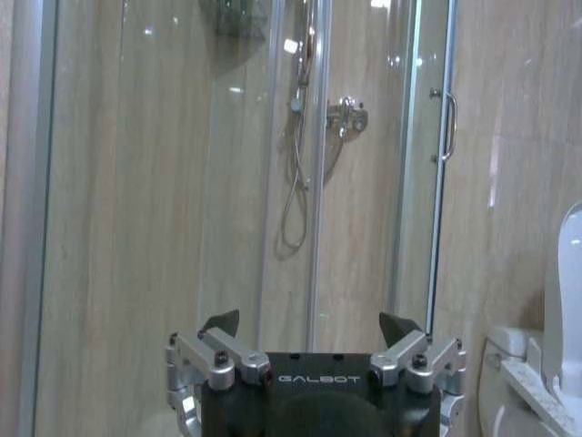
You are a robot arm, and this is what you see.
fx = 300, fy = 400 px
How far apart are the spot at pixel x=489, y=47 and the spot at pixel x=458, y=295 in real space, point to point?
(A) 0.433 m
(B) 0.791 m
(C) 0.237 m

B

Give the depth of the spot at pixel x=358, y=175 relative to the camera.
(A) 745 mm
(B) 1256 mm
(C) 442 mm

B

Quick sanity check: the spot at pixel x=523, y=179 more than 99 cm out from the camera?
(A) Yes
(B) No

A

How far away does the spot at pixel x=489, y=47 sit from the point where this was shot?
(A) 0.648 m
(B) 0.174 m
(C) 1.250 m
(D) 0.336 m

C

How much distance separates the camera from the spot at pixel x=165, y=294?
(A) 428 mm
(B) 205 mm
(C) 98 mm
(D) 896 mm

D

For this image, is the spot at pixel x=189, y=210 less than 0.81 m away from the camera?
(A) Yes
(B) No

B

